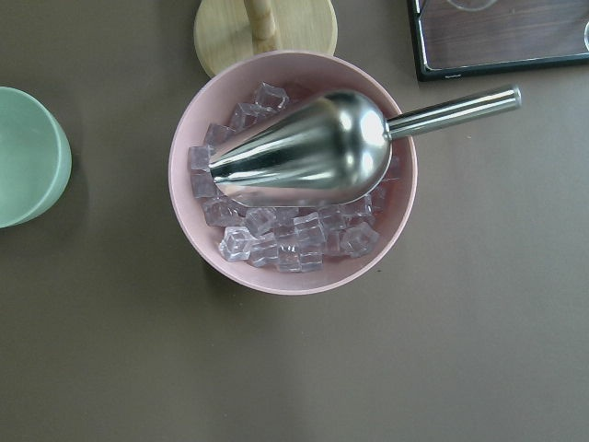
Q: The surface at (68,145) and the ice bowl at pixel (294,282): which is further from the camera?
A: The surface at (68,145)
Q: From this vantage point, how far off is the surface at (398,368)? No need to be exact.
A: Approx. 42 cm
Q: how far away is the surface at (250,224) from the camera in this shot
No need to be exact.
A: Approx. 38 cm
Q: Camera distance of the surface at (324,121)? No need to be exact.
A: Approx. 33 cm
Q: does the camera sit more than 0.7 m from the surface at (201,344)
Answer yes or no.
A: No
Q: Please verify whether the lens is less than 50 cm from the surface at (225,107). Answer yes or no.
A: Yes
